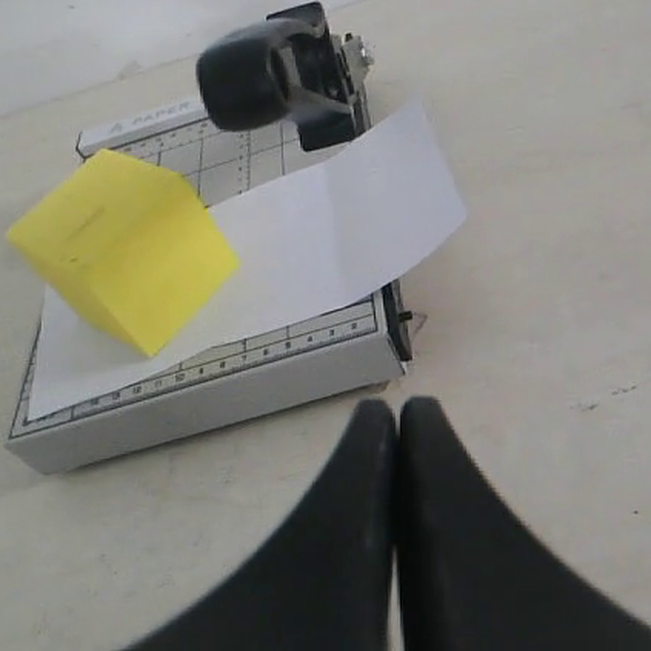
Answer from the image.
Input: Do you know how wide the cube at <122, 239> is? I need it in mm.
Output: My estimate is 84 mm.
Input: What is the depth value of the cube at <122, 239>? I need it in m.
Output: The depth is 0.318 m.
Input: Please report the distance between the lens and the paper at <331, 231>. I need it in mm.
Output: About 368 mm from the camera.
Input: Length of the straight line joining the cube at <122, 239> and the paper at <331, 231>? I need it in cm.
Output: 9.7 cm
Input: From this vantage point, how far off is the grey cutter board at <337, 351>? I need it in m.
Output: Around 0.321 m.
